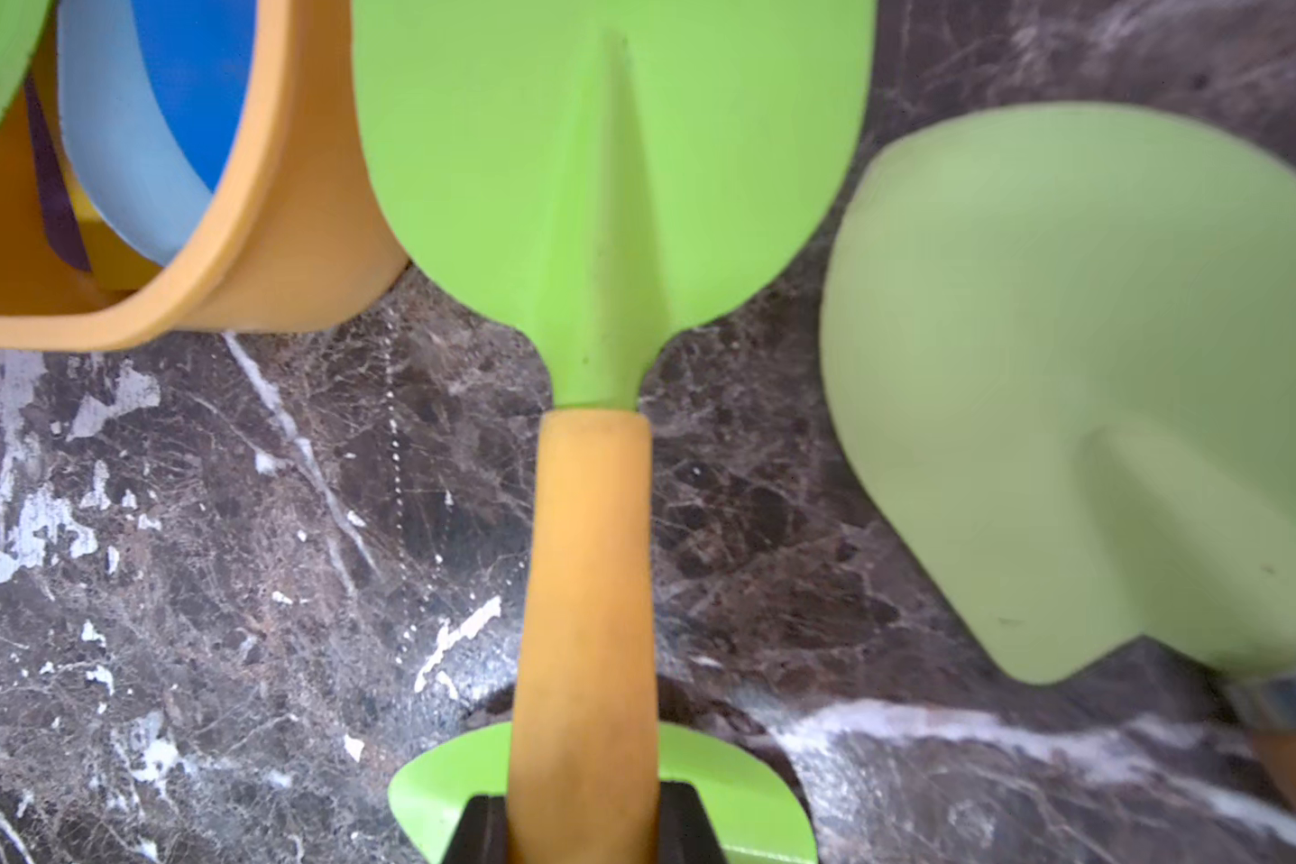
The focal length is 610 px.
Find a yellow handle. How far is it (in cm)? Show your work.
Location: (582, 774)
Edge pixels: (514, 715), (657, 718)
Apparent size = √((657 - 514)² + (718 - 715)²) = 143 px
Real size ≈ 1.8 cm
Distance = focal length × real size / apparent size = 610 × 1.8 / 143 = 7.7 cm
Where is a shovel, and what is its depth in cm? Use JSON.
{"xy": [1129, 350], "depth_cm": 10.6}
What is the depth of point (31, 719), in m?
0.24
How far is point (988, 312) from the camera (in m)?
0.11
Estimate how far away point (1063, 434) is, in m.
0.11
